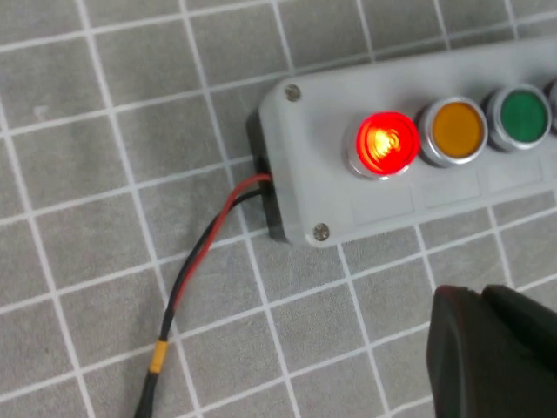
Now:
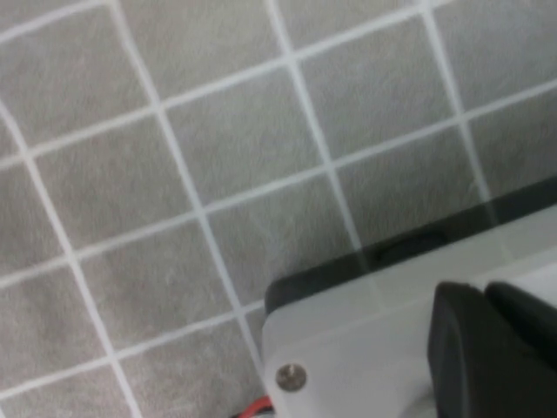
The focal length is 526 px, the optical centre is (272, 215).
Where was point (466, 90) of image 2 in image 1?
[364, 40]
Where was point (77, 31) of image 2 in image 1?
out of view
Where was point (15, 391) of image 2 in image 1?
[54, 211]
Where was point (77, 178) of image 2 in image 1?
[119, 64]
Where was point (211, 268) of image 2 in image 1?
[205, 134]
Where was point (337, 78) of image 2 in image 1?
[291, 23]
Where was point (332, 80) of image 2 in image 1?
[288, 24]
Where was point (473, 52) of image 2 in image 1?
[369, 19]
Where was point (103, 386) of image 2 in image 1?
[122, 211]
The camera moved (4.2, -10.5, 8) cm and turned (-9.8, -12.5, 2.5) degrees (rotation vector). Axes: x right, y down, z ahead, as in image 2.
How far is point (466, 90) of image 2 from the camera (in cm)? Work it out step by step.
Match in image 1: (364, 40)
Lens distortion: small
Corrected for the turn = (364, 40) rotated by (9.8, 12.5, -2.5) degrees = (491, -91)
Disparity in y = -91 − 90 = -181 px
Pixels from centre = -91 − 215 = -306 px
Depth = (focal length × move down − pixels from centre × move ahead) / disparity = (526 × (-10.5) − (-306) × 8) / (-181) = (-5523 − (-2448)) / (-181) = -3075 / (-181) = 17.0 cm
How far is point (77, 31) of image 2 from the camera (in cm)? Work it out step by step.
Match in image 1: out of view, so can't triangulate
Depth ≈ 16.9 cm
